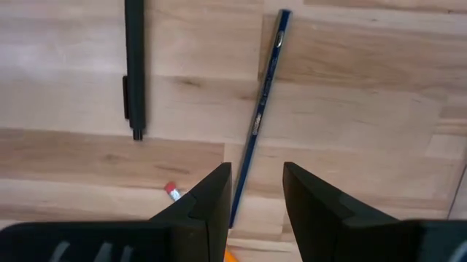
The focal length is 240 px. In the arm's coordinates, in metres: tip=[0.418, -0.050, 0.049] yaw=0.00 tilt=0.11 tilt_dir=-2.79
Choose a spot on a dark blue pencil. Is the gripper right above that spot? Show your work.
Dark blue pencil: pixel (284, 14)
Going straight down, the gripper lands at: (262, 127)
Offset right in the picture ≈ 0.010 m
Offset up in the picture ≈ 0.068 m
Picture right, in the arm's axes = (cos(yaw), sin(yaw)) = (cos(0.00), sin(0.00)) = (1.000, 0.000)
Picture up, in the arm's axes = (-sin(yaw), cos(yaw)) = (0.000, 1.000)
Move = offset right × picture right + offset up × picture up = 0.010 × (1.000, 0.000) + 0.068 × (0.000, 1.000) = (0.010, 0.068) m
Target = tip + move = (0.418, -0.050) + (0.010, 0.068) = (0.428, 0.018) m
Distance to move = √(0.010² + 0.068²) = 0.069 m
Lined up (within 0.02 m)? 0.069 ≥ 0.02, so no
